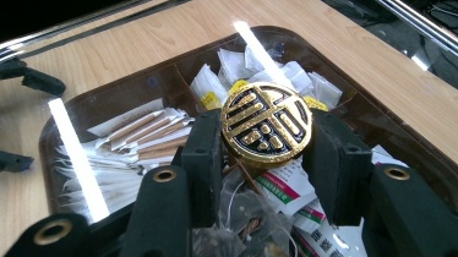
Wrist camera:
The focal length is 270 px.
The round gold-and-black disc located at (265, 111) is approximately 31 millimetres in width.
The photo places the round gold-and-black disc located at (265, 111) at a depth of 95 millimetres.
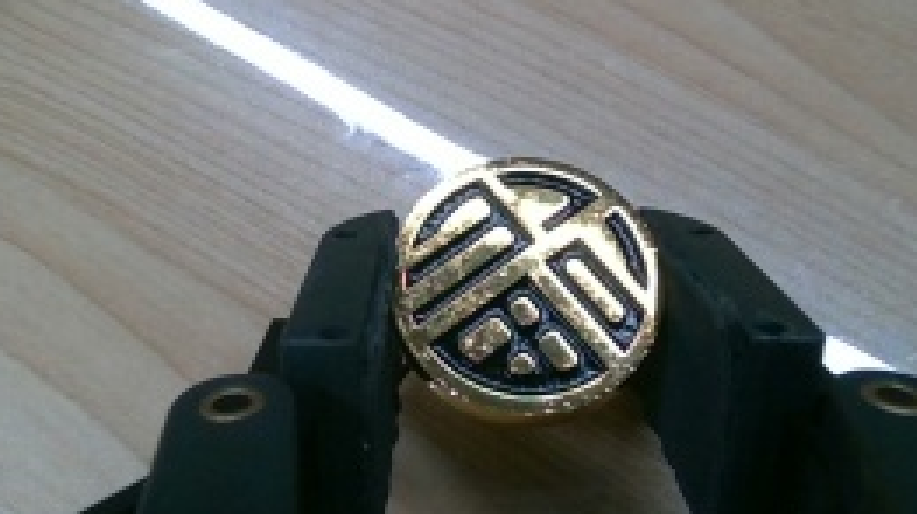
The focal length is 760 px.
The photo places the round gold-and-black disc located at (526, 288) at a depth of 82 millimetres.
